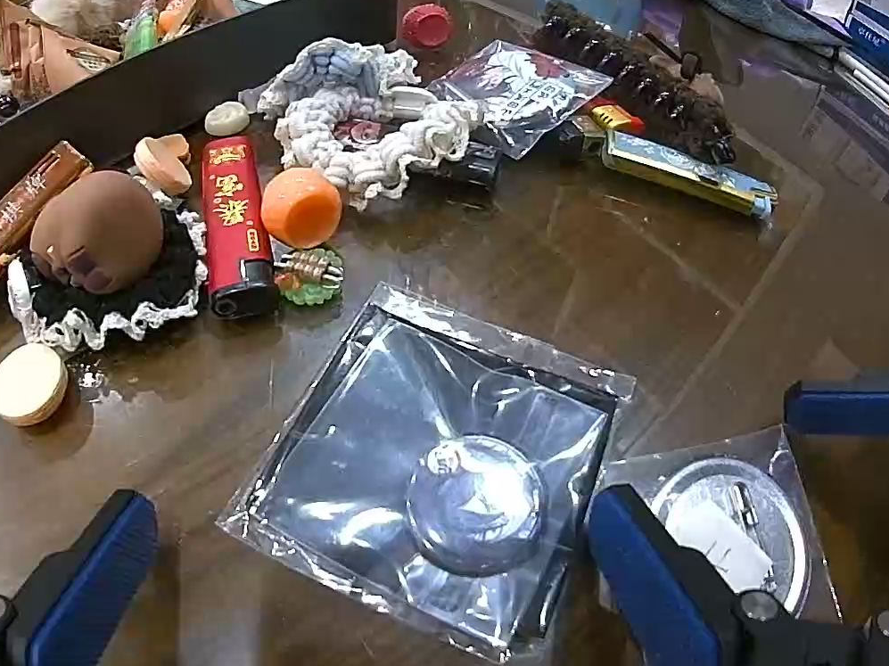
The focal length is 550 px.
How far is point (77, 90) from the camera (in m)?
0.164
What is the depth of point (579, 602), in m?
0.106
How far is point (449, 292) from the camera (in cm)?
15.8
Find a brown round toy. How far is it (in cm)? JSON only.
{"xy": [99, 235], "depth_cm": 13.0}
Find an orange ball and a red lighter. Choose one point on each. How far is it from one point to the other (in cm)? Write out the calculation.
Orange ball: pixel (301, 207), depth ≈ 15.3 cm
Red lighter: pixel (237, 243), depth ≈ 15.4 cm
Gap across the image ≈ 2.1 cm
Depth gap = 15.4 - 15.3 = 0.1 cm
Total distance = √(gap across the image² + depth gap²) = √(2.1² + 0.1²) = 2.1 cm
